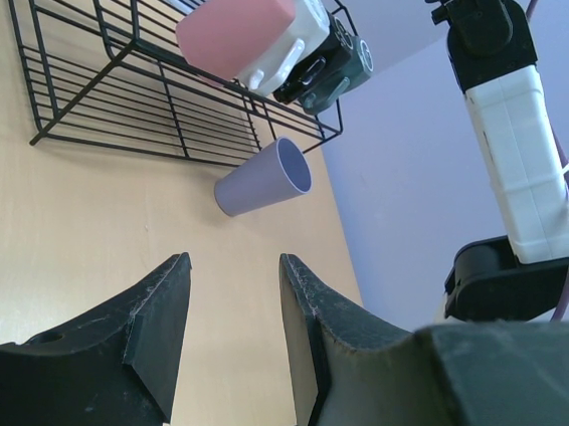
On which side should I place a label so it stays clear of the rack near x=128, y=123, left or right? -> Right.
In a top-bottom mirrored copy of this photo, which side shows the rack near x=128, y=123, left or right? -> Left.
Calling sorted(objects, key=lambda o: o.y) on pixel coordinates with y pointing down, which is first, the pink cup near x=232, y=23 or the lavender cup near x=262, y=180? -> The pink cup.
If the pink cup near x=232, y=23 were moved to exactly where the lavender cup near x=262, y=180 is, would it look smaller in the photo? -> Yes.
